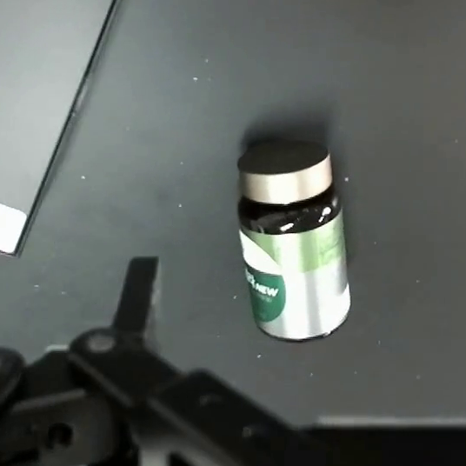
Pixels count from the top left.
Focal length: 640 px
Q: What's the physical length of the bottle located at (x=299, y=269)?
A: Looks like 12.8 centimetres.
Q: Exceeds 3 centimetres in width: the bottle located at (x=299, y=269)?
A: Yes
